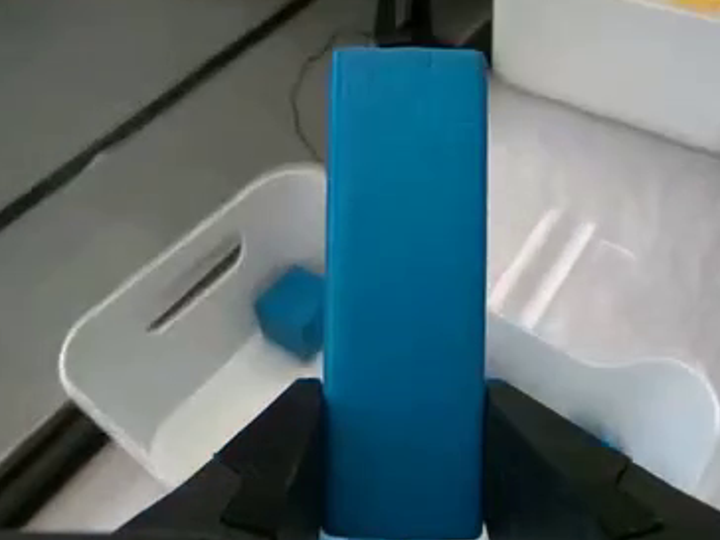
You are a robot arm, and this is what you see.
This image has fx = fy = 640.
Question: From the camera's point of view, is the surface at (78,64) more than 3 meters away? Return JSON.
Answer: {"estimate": false}

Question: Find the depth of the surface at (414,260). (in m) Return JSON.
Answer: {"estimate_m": 0.10}

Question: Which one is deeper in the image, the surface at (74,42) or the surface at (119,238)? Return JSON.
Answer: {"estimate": "surface at (74,42)"}

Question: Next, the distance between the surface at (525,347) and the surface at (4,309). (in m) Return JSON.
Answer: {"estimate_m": 1.42}

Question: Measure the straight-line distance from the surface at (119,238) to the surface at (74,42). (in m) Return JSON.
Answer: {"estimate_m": 0.95}

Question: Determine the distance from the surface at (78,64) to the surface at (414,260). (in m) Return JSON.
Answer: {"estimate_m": 2.19}

